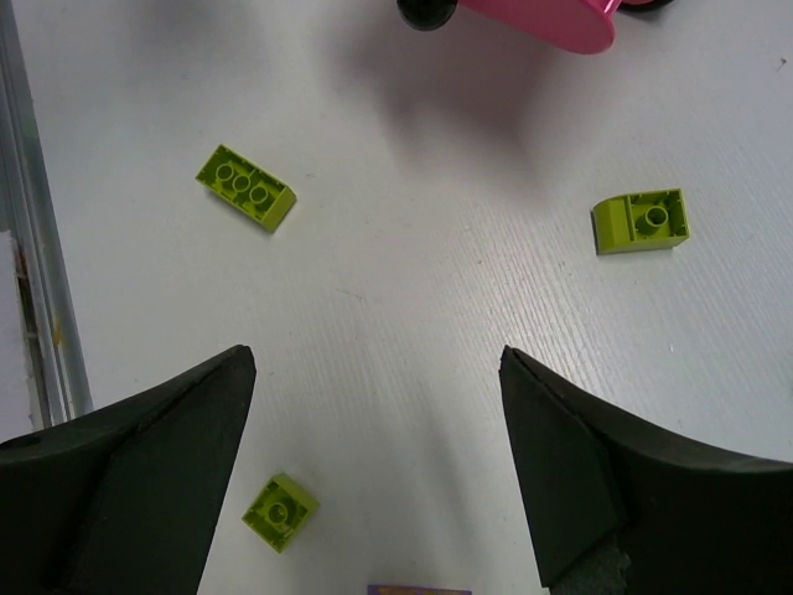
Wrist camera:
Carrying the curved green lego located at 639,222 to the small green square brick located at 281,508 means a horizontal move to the left in the frame.
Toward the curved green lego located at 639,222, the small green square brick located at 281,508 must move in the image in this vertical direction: up.
